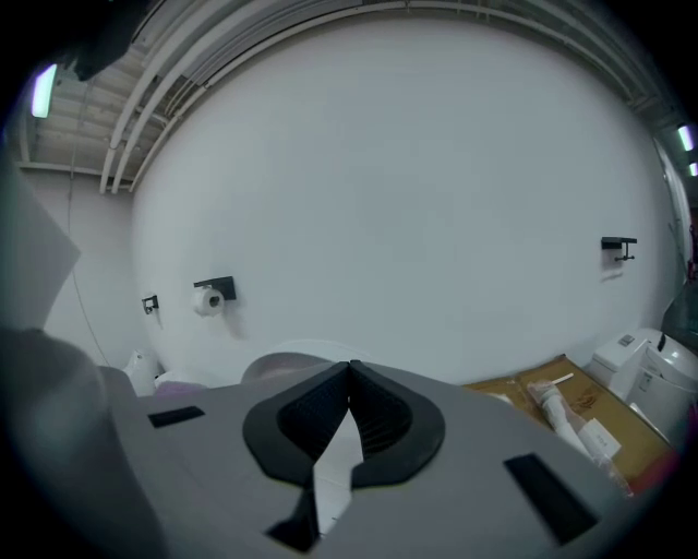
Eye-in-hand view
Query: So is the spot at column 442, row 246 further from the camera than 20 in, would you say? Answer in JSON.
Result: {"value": false}
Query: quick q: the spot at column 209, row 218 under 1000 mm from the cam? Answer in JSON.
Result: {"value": true}
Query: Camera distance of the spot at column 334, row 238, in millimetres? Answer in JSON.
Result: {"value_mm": 481}
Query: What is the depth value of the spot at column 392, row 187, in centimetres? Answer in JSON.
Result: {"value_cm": 42.3}
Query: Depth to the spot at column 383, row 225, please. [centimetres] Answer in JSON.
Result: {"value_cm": 44.4}
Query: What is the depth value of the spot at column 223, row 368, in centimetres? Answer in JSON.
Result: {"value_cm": 70.0}
